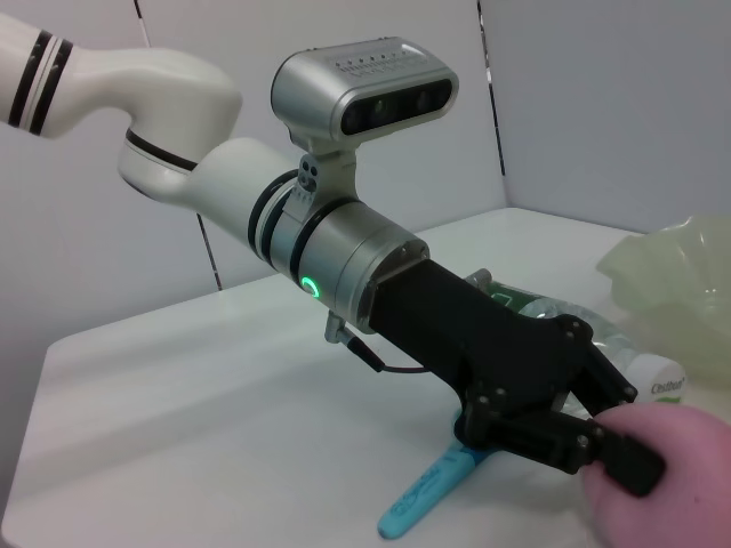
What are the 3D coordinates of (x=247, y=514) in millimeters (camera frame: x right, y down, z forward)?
(-69, 131, 382)

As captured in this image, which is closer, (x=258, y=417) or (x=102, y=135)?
(x=258, y=417)

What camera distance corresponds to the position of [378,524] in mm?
342

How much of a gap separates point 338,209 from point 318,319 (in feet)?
1.059

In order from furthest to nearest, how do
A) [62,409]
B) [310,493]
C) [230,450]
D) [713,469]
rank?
[62,409] → [230,450] → [310,493] → [713,469]

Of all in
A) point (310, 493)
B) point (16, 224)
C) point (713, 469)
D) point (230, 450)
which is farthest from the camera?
point (16, 224)

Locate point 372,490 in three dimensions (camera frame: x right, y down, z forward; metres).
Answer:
(0.000, 0.118, 0.379)

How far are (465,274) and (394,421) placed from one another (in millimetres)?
286

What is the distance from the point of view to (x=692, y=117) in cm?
60.5

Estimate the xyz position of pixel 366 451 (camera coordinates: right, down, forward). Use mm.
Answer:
(-4, 107, 419)

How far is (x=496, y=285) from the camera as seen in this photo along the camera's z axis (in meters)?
0.468

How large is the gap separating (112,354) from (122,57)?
0.378 m

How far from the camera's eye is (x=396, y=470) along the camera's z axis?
392 millimetres

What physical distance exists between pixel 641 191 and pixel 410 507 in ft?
1.546

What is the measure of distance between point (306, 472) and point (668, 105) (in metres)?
0.461

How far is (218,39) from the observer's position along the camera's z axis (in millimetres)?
783

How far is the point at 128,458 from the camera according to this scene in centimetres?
47.5

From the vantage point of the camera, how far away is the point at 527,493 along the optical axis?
1.147 ft

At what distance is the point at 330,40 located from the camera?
82.0 cm

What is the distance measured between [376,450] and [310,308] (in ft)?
0.978

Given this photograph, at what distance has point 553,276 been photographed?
0.643 metres

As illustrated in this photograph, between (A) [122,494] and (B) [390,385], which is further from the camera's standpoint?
(B) [390,385]

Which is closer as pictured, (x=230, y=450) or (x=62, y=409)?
(x=230, y=450)
